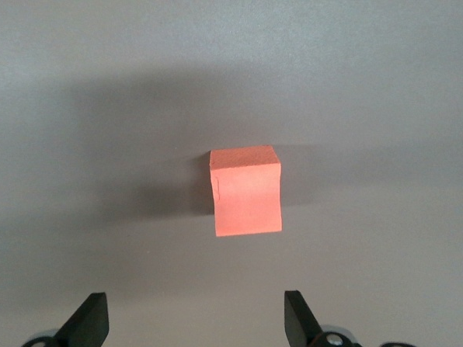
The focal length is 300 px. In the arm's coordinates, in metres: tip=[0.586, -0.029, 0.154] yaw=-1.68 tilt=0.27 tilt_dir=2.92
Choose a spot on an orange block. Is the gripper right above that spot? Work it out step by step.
Orange block: at (246, 192)
Where the gripper would land: (209, 185)
Offset right in the image ≈ 0.034 m
Offset up in the image ≈ 0.016 m, after correcting for the viewing angle (in raw pixels, the point is below the landing spot)
Image right, in the arm's axes = (cos(yaw), sin(yaw)) = (cos(-1.68), sin(-1.68)) = (-0.109, -0.994)
Image up, in the arm's axes = (-sin(yaw), cos(yaw)) = (0.994, -0.109)
Move = offset right × image right + offset up × image up = 0.034 × (-0.109, -0.994) + 0.016 × (0.994, -0.109) = (0.012, -0.036) m
New position = tip + move = (0.586, -0.029) + (0.012, -0.036) = (0.598, -0.065) m
Distance to move = √(0.012² + (-0.036)²) = 0.038 m
Lined up (within 0.02 m)? 0.038 ≥ 0.02, so no
